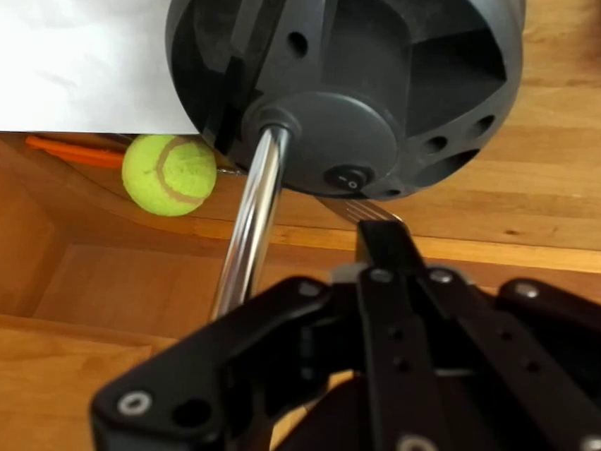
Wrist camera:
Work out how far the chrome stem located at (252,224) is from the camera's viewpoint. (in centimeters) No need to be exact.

Maybe 18 centimeters.

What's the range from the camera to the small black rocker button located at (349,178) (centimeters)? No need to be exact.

23 centimeters from the camera.

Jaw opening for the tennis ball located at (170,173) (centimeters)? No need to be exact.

About 6 centimeters.

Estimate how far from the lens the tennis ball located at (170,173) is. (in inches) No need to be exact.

It's roughly 13 inches from the lens.

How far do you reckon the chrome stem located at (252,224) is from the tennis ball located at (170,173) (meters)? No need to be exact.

roughly 0.16 meters

